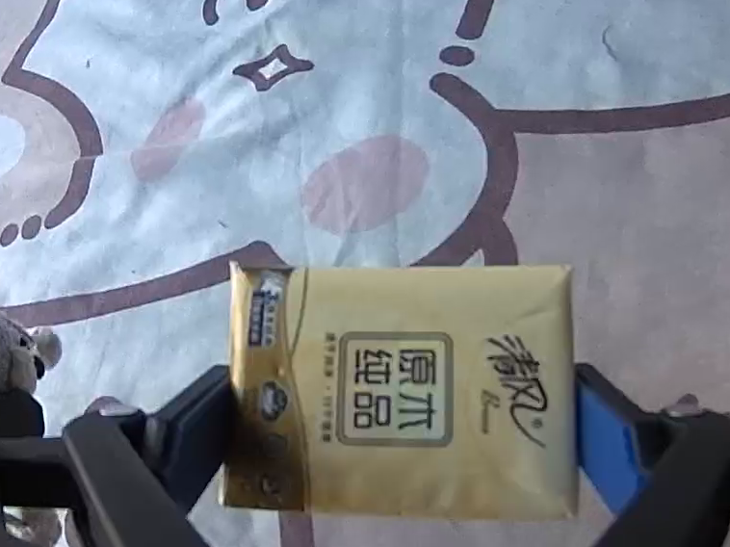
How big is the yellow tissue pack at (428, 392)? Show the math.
Real size ~ 6.1 cm
Edges: (235, 391), (573, 393)
Apparent size = sqrt((573 - 235)**2 + (393 - 391)**2) = 338 px
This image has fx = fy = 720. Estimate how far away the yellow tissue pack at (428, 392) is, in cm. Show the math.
Distance = focal length * real size / apparent size = 720 * 6.1 / 338 = 13.0 cm
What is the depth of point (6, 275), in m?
0.290
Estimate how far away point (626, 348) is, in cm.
23.6
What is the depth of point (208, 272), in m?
0.274
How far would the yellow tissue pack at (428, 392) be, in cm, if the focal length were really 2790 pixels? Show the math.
Distance = focal length * real size / apparent size = 2790 * 6.1 / 338 = 50.4 cm
